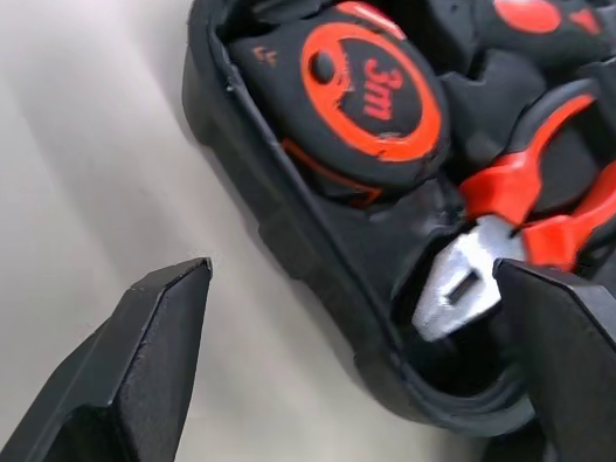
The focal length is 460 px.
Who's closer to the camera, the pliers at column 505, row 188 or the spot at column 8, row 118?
The spot at column 8, row 118.
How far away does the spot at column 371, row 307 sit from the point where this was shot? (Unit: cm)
10.9 cm.
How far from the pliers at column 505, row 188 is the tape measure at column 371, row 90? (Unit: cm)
5.3 cm.
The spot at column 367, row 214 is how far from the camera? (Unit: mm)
124 mm.
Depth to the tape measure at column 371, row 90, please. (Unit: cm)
13.2 cm.
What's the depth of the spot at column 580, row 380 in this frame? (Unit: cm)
7.0 cm.
